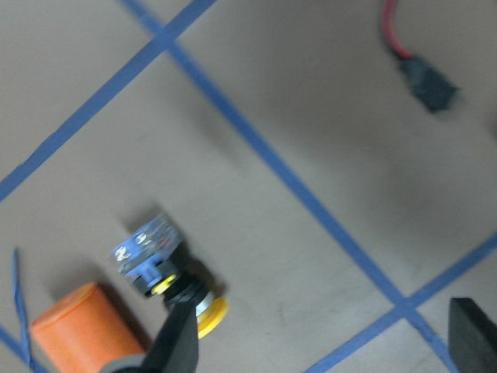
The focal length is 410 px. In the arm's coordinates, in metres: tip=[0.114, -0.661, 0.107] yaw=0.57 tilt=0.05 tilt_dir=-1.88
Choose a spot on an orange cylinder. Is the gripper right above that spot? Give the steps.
Orange cylinder: pixel (82, 333)
Where the gripper would land: (313, 219)
Error right in the picture ≈ -0.144 m
Error up in the picture ≈ -0.058 m
Picture right, in the arm's axes = (cos(yaw), sin(yaw)) = (cos(0.57), sin(0.57)) = (0.842, 0.540)
Picture up, in the arm's axes = (-sin(yaw), cos(yaw)) = (-0.540, 0.842)
Move = error right * picture right + error up * picture up = -0.144 * (0.842, 0.540) + (-0.058) * (-0.540, 0.842) = (-0.090, -0.127) m
Goal = tip + move = (0.114, -0.661) + (-0.090, -0.127) = (0.024, -0.788) m
Length of the move = sqrt((-0.090)^2 + (-0.127)^2) = 0.156 m
Lined up (within 0.02 m)? 0.156 >= 0.02, so no
